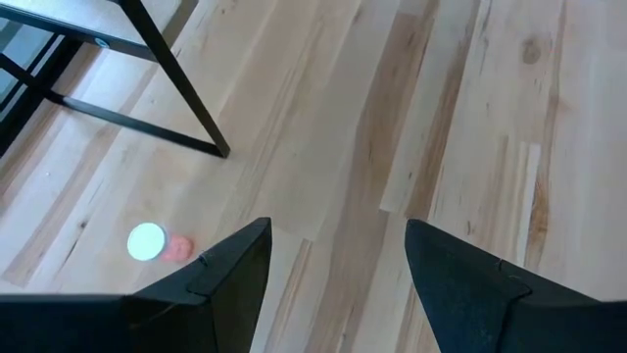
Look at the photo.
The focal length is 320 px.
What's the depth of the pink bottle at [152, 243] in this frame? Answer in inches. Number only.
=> 11.2
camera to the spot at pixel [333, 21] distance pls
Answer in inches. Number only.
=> 14.1
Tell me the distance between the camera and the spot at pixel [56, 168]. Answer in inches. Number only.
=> 12.0
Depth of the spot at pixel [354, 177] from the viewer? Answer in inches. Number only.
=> 11.9
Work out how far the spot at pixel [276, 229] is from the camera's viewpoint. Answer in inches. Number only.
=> 11.3
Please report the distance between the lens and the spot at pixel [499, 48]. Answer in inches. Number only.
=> 13.6
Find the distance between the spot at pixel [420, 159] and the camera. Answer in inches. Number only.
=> 12.1
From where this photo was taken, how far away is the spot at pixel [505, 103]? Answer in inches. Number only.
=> 12.7
